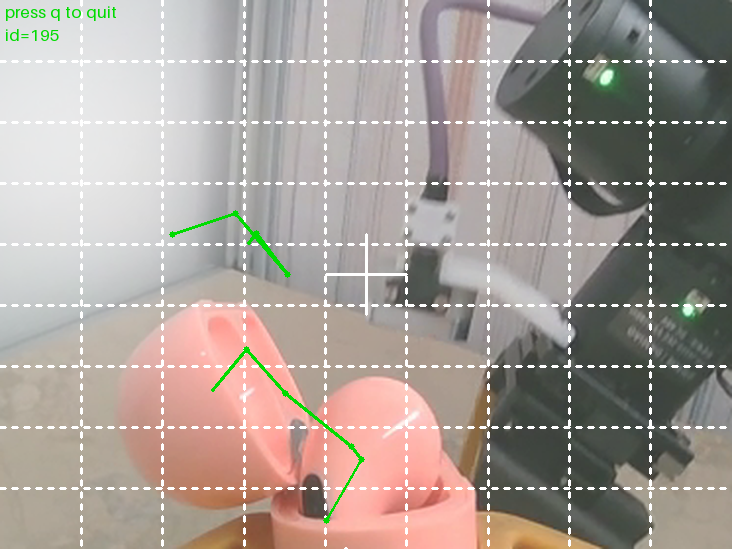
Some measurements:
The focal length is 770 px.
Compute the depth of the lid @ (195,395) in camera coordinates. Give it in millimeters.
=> 85
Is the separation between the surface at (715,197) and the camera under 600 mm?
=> Yes
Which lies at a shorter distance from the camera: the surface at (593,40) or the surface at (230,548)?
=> surface at (230,548)
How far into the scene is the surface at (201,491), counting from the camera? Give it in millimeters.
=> 88
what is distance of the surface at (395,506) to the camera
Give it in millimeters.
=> 83
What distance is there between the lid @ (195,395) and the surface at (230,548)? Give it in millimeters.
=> 18
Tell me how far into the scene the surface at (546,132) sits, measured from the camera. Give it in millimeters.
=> 253
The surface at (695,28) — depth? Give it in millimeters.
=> 236
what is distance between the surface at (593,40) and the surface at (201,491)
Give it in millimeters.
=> 195
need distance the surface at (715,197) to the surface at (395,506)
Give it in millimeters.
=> 218
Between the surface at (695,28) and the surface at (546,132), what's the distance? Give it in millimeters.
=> 55
